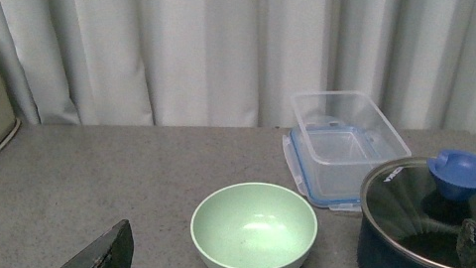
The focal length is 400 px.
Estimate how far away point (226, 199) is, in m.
0.47
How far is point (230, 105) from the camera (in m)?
0.71
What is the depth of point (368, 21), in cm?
64.1
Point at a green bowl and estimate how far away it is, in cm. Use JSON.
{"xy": [253, 229], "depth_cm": 48.2}
